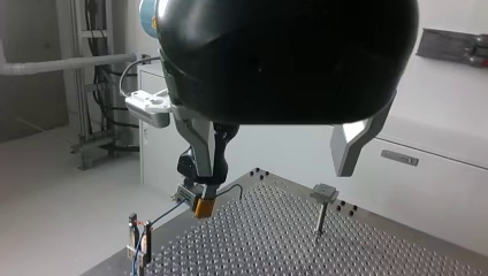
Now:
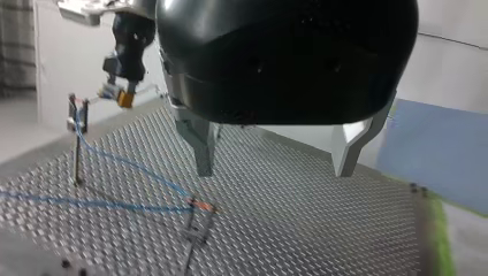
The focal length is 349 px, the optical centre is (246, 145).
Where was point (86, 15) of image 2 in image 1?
[152, 114]
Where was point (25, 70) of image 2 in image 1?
[133, 132]
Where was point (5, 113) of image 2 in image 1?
[113, 174]
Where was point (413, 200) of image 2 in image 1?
out of view
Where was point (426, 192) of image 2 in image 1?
out of view
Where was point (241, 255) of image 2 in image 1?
out of view
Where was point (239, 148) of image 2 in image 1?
[350, 251]
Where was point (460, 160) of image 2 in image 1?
out of view
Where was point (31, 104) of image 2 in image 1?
[136, 164]
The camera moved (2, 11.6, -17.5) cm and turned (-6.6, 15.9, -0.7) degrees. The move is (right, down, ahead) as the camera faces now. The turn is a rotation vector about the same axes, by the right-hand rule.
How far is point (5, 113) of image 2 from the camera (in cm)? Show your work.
Match in image 1: (113, 174)
Lens distortion: small
Without the rotation = (113, 174) rotated by (6.6, -15.9, 0.7) degrees = (-14, 132)
Parallax in x = -14 - 5 = -19 px
Pixels from centre = -14 - 246 = -260 px
Depth = (focal length × move right - pixels from centre × move ahead) / parallax = (349 × 2 - (-260) × (-17.5)) / (-19) = (698 - 4550) / (-19) = -3852 / (-19) = 202.7 cm
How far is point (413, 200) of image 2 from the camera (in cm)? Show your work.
Match in image 1: out of view, so can't triangulate
Estimated depth ≈ 88.7 cm
